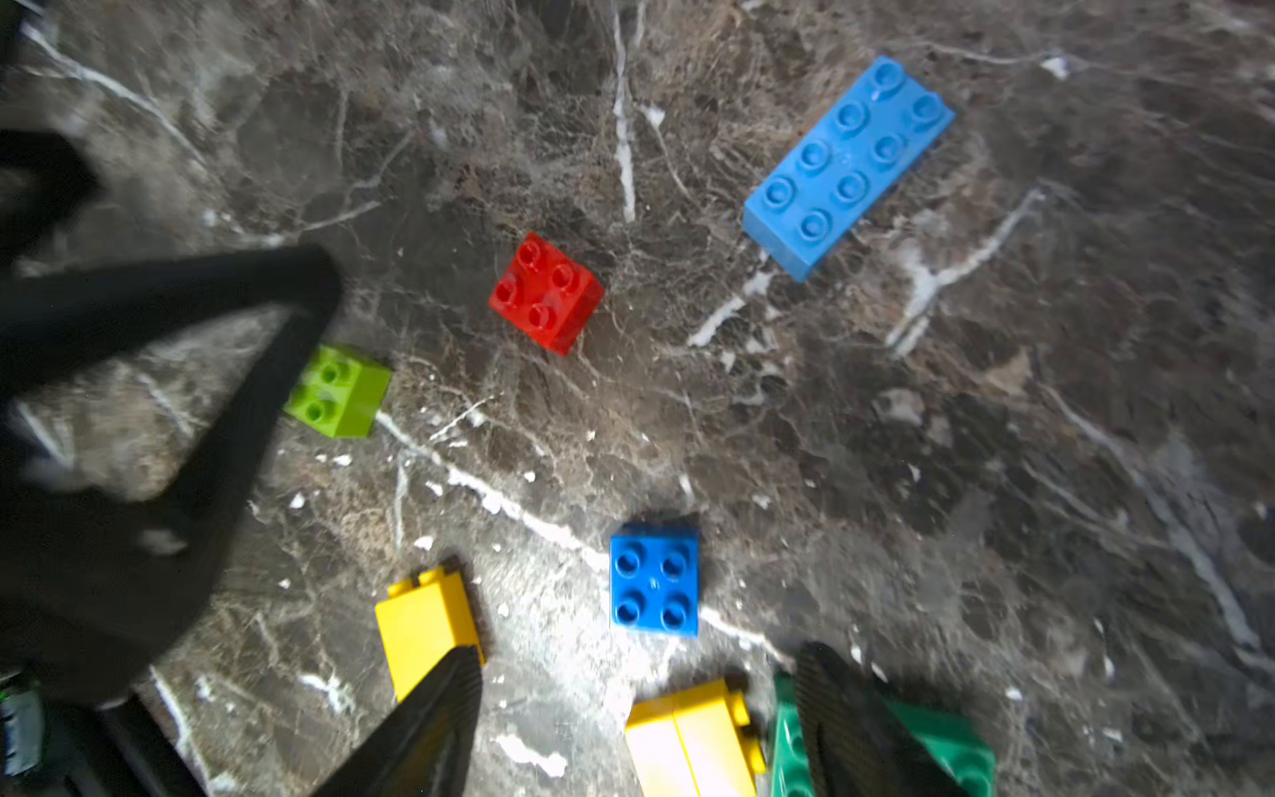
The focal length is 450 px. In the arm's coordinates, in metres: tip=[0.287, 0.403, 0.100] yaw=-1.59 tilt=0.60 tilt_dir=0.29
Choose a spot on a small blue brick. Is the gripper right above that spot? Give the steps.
Small blue brick: pixel (653, 578)
Where the gripper would land: (670, 584)
Gap right in the picture ≈ -0.006 m
Gap up in the picture ≈ 0.001 m
Picture right, in the arm's axes = (cos(yaw), sin(yaw)) = (cos(-1.59), sin(-1.59)) = (-0.019, -1.000)
Picture up, in the arm's axes = (-sin(yaw), cos(yaw)) = (1.000, -0.019)
Move = gap right × picture right + gap up × picture up = -0.006 × (-0.019, -1.000) + 0.001 × (1.000, -0.019) = (0.001, 0.006) m
New position = tip + move = (0.287, 0.403) + (0.001, 0.006) = (0.288, 0.409) m
Length of the move = √(0.001² + 0.006²) = 0.006 m
Lined up (within 0.02 m)? 0.006 < 0.02, so yes
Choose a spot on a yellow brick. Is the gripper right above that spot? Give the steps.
Yellow brick: pixel (689, 739)
Where the gripper would land: (670, 584)
Gap right in the picture ≈ 0.006 m
Gap up in the picture ≈ -0.051 m
Picture right, in the arm's axes = (cos(yaw), sin(yaw)) = (cos(-1.59), sin(-1.59)) = (-0.019, -1.000)
Picture up, in the arm's axes = (-sin(yaw), cos(yaw)) = (1.000, -0.019)
Move = gap right × picture right + gap up × picture up = 0.006 × (-0.019, -1.000) + (-0.051) × (1.000, -0.019) = (-0.051, -0.005) m
New position = tip + move = (0.287, 0.403) + (-0.051, -0.005) = (0.236, 0.398) m
Length of the move = √((-0.051)² + (-0.005)²) = 0.051 m
Lined up (within 0.02 m)? 0.051 ≥ 0.02, so no
